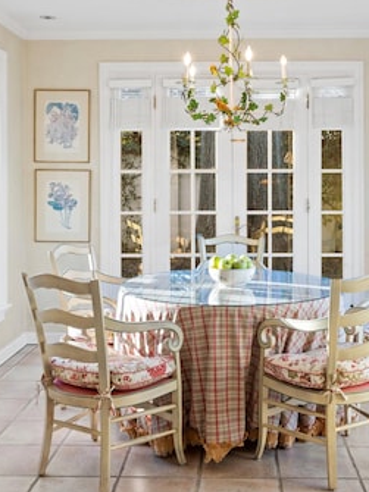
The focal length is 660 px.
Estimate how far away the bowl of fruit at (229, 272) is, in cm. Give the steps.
Opposite edges: (208, 270), (255, 270)
True size ≈ 26.6 cm
Size in pixels = 255 − 208 = 47 px
Depth = focal length × true size ÷ size in pixels = 660 × 26.6 ÷ 47 = 373.5 cm
